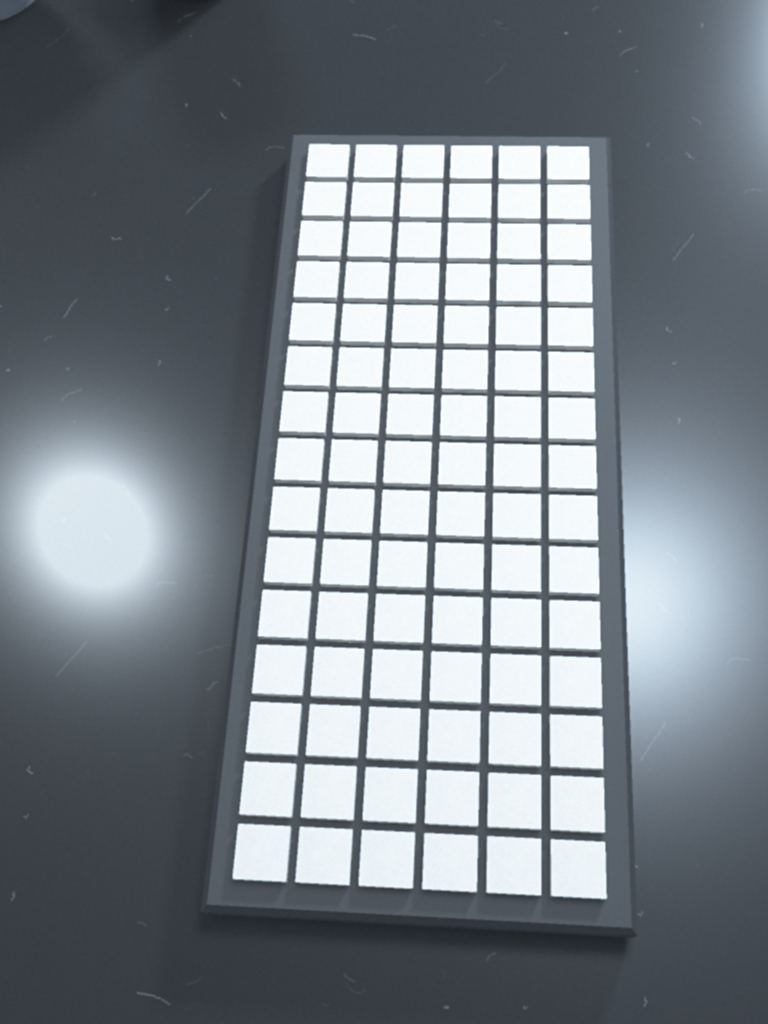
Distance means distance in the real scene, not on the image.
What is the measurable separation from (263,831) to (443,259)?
0.220 meters

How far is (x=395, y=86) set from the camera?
0.481 m

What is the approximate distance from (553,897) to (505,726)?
0.052m

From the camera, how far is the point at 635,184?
45.4 cm

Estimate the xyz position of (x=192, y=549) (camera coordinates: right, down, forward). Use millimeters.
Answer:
(-68, 13, 398)

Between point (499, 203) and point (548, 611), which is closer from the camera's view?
point (548, 611)

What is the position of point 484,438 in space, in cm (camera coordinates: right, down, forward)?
(3.5, -2.6, 39.3)

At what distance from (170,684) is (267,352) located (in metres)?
0.126

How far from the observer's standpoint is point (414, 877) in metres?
0.336

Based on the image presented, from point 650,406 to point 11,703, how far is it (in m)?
0.250

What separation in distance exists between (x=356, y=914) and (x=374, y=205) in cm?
26.0

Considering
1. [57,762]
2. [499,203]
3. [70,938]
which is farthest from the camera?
[499,203]

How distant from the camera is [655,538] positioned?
391 millimetres

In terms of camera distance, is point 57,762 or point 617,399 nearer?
point 57,762

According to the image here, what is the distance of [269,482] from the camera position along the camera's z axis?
39.2 centimetres

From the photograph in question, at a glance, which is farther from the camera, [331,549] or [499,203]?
[499,203]

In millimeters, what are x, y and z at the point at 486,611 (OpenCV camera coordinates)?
(34, 33, 368)

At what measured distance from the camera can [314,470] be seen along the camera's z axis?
0.389 metres

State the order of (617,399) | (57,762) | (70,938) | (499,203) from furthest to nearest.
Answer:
1. (499,203)
2. (617,399)
3. (57,762)
4. (70,938)

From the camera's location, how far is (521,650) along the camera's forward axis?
0.363 metres

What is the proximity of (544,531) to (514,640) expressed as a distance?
1.62 inches

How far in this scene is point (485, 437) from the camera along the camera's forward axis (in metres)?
0.392

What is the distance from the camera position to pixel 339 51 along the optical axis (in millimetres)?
491
